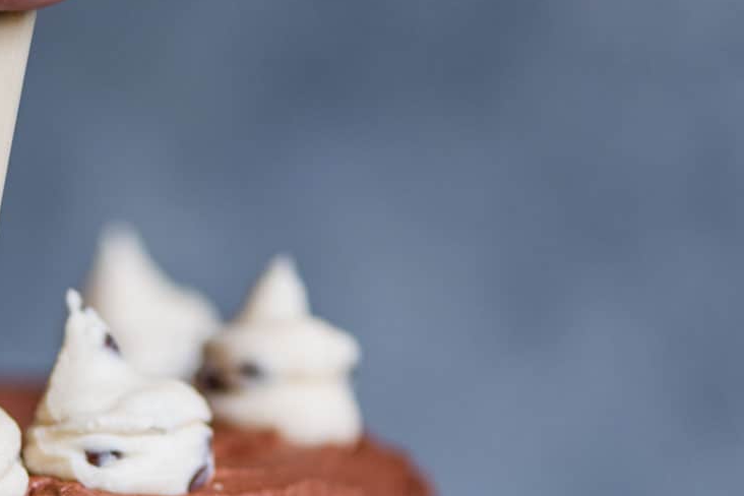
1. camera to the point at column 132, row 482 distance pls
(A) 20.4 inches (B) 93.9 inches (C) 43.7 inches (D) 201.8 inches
A
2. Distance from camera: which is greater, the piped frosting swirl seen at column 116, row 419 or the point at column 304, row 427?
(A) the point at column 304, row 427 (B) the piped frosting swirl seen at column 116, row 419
A
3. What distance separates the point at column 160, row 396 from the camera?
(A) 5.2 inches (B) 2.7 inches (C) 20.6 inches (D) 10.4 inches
C
